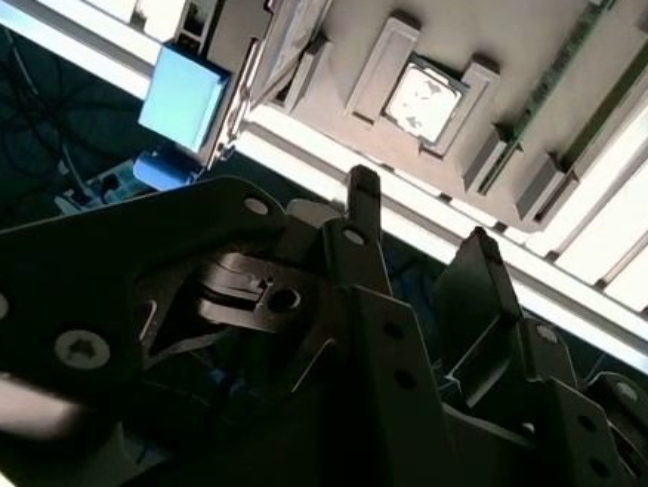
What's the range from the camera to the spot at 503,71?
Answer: Approx. 30.4 cm
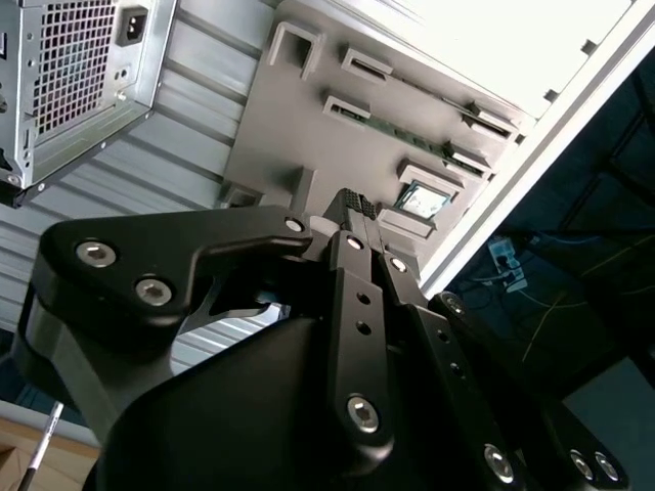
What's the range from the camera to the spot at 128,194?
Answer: Approx. 39.8 cm
